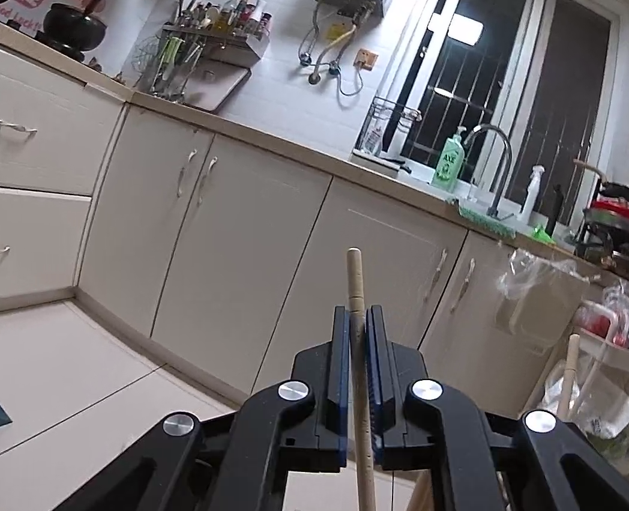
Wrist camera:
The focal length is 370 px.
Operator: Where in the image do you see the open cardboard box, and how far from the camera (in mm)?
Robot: No open cardboard box in view, so I can't say.
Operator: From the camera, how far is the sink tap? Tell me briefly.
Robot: Roughly 1448 millimeters from the viewpoint.
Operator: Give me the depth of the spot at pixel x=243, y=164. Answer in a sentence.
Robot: Its depth is about 1032 millimeters.
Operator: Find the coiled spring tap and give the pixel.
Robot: I can't find the coiled spring tap in this picture.
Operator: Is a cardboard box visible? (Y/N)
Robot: N.
